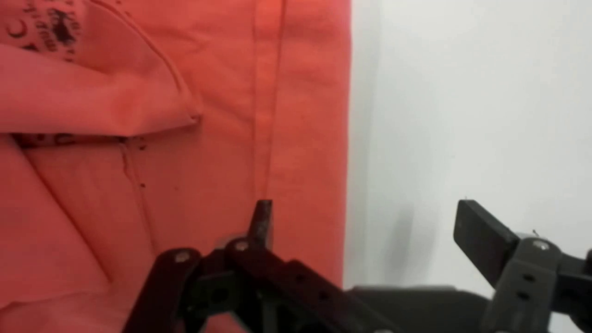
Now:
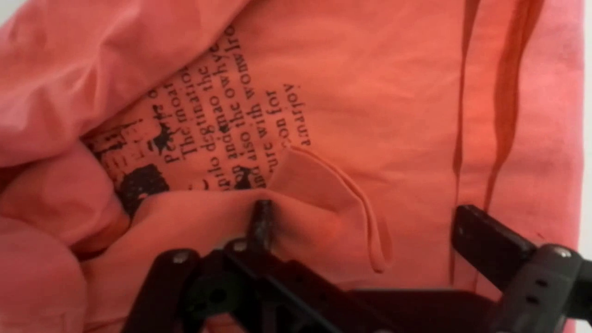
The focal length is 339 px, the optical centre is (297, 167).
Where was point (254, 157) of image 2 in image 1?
[74, 1]
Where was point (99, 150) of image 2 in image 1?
out of view
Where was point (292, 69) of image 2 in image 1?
out of view
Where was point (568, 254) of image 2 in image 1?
on the gripper
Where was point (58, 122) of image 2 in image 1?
out of view
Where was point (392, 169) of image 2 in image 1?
[205, 27]
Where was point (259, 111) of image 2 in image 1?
out of view
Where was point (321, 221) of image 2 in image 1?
[135, 68]
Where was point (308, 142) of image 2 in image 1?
out of view
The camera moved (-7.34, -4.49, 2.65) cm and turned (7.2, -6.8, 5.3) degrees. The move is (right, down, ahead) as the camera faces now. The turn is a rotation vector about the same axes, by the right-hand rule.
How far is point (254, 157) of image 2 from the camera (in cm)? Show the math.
Same point in image 1: (74, 1)
Lens distortion: small
With the camera's turn undone = (74, 1) rotated by (-7.2, 6.8, -5.3) degrees = (125, 77)
Parallax in x = 125 − 254 = -129 px
Pixels from centre = 125 − 297 = -172 px
Depth = (focal length × move right − pixels from centre × move ahead) ÷ parallax = (339 × (-7.34) − (-172) × 2.65) ÷ (-129) = (-2488.26 − (-455.8)) ÷ (-129) = -2032.46 ÷ (-129) = 15.8 cm
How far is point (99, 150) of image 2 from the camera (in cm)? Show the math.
Same point in image 1: out of view, so can't triangulate
Depth ≈ 16.2 cm
